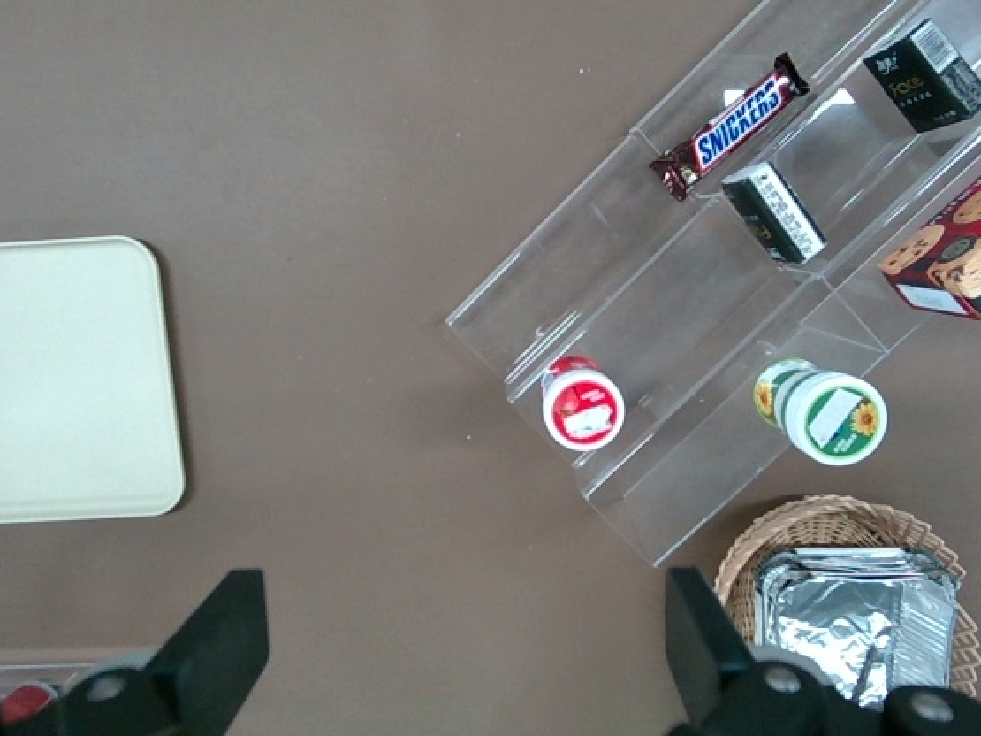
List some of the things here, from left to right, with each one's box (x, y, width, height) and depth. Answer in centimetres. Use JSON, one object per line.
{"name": "chocolate bar", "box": [650, 53, 160, 149], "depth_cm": 49.8}
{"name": "chocolate bar", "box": [721, 163, 106, 101], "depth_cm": 42.8}
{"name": "white green bottle", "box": [753, 359, 134, 106], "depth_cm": 38.9}

